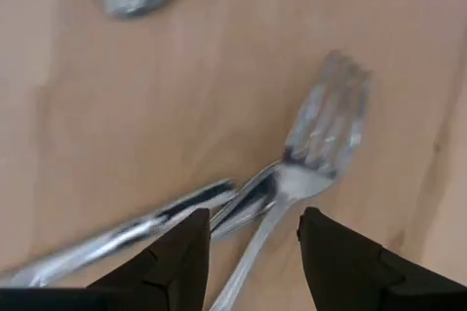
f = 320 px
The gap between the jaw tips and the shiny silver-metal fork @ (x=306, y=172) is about 6 centimeters.
